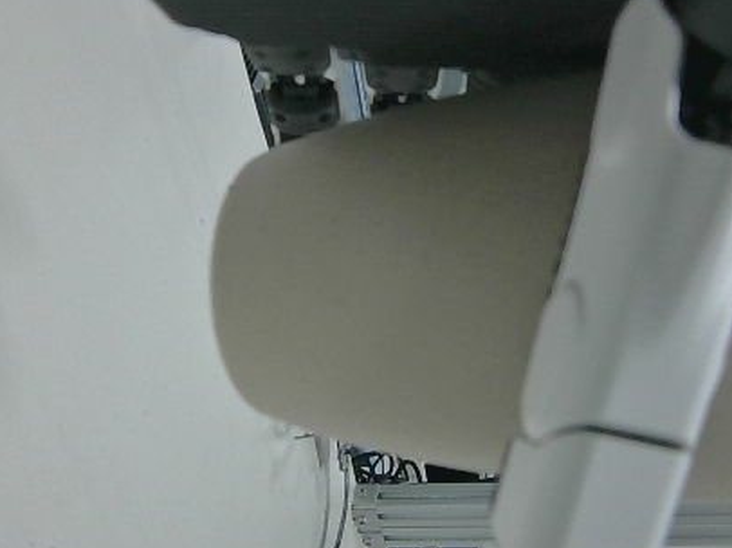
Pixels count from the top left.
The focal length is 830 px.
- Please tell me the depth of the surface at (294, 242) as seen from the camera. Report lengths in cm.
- approx. 12.7cm
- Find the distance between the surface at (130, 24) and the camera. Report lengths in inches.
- approx. 17.5in
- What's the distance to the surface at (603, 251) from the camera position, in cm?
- approx. 7.7cm
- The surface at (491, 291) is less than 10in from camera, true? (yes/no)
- yes
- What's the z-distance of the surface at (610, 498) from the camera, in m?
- approx. 0.079m
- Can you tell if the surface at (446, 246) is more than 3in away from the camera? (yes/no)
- yes
